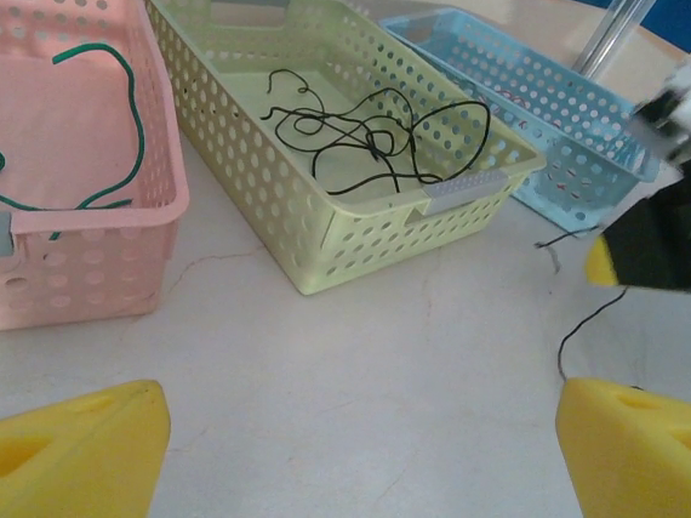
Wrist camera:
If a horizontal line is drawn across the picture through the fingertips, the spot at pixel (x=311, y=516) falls below it.
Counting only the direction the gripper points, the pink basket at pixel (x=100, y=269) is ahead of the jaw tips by 11.2 cm.
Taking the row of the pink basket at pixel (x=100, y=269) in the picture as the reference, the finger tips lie below it.
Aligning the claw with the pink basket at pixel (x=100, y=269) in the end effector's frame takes 11.6 cm to the left and 3.7 cm down.
